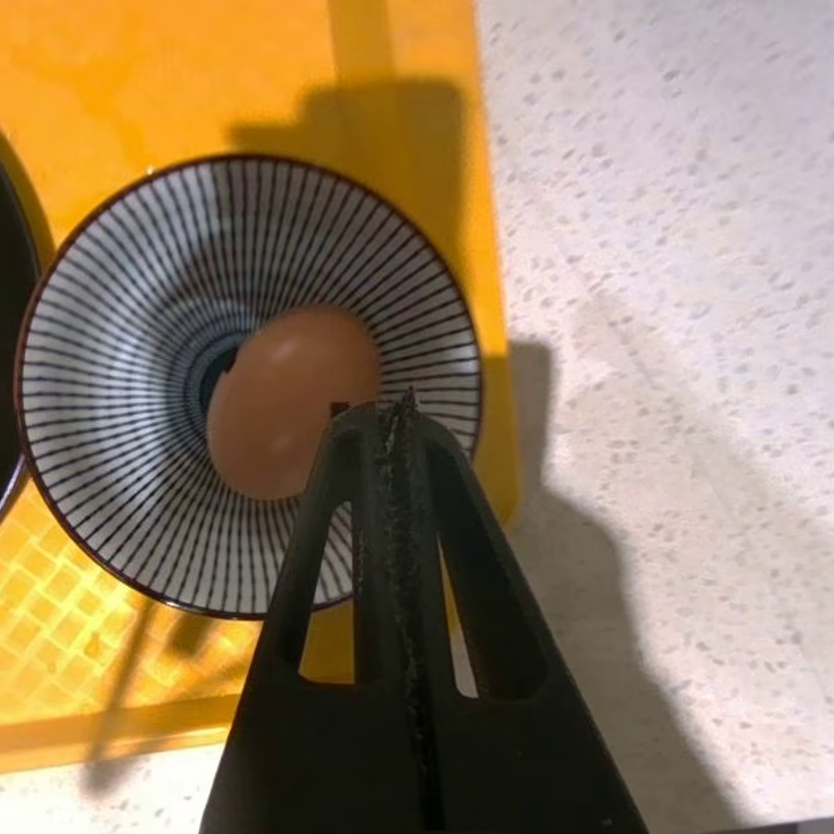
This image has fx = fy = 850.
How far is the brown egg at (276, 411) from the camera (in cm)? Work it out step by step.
True size ~ 5.9 cm
Opposite edges: (221, 479), (355, 316)
Size in the image = sqrt((355 - 221)**2 + (479 - 316)**2) = 211 px
Distance from the camera = focal length * true size / size in the image = 850 * 5.9 / 211 = 23.8 cm
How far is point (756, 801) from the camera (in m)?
0.305
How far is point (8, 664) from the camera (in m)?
0.278
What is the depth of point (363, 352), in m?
0.233
